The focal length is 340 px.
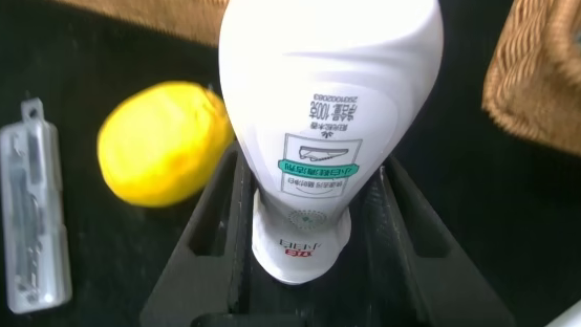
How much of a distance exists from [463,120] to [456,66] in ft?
0.113

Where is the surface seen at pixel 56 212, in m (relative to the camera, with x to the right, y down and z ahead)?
(-0.159, 0.033, 0.224)

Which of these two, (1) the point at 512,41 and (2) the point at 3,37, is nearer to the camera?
(1) the point at 512,41

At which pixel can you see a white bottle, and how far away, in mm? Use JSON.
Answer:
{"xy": [329, 88], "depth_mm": 80}

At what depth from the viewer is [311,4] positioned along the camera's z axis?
0.076 meters

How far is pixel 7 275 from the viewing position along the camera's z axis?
0.217m

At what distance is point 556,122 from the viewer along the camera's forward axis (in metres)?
0.179

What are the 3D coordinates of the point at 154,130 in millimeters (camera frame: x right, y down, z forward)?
(-70, -17, 172)

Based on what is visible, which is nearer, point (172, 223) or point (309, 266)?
point (309, 266)

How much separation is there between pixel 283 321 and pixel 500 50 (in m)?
0.211

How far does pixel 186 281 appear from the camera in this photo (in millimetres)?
79

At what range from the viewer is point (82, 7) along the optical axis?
25.5cm

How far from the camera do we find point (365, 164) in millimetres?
100

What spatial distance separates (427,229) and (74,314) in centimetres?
23.3

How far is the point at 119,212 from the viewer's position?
8.92 inches

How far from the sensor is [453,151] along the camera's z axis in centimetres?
20.7

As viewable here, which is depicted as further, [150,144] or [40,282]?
[40,282]

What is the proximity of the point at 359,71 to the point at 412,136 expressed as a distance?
0.146m
